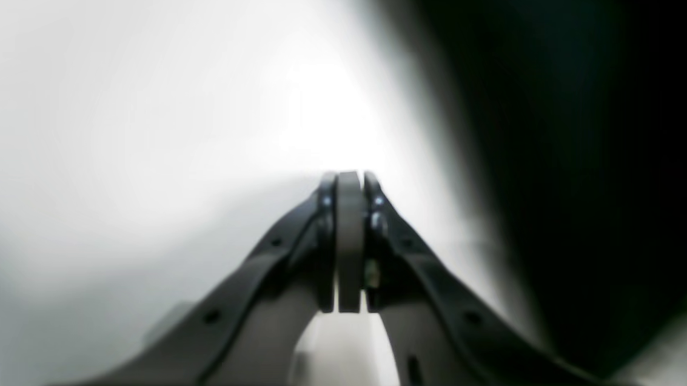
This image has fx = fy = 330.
The estimated depth of the spot at [131, 225] from the camera is 11.6 cm.
When the spot at [266, 309] and the spot at [515, 260] are compared by distance to the camera, the closer is the spot at [266, 309].
Measured point to point, the spot at [131, 225] and the spot at [478, 180] are 13.5 cm apart.
Looking through the camera, the spot at [566, 178] is about 14.1 cm away.
The distance from the spot at [266, 309] to the spot at [515, 260] is 12.0 cm.
The estimated depth of the spot at [478, 180] from the camera is 14.1 cm.
